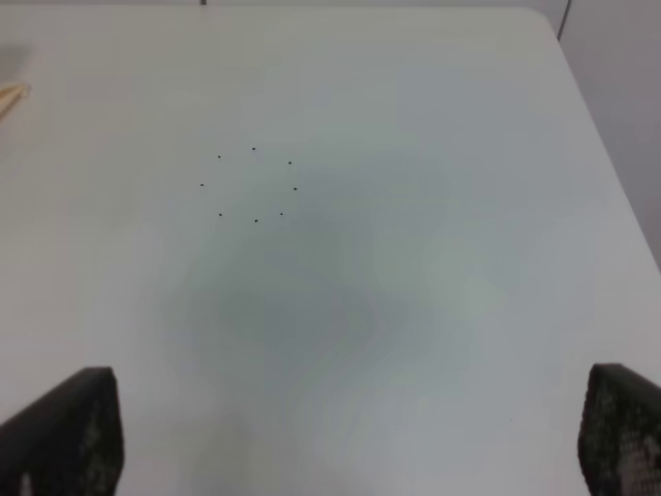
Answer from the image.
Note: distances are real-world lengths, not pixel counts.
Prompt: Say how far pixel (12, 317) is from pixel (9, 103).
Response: 231 millimetres

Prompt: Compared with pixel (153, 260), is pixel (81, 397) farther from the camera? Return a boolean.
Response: false

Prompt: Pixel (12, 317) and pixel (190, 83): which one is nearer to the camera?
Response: pixel (12, 317)

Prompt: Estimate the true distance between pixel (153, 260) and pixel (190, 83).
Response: 218 millimetres

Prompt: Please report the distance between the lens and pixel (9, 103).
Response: 560 millimetres

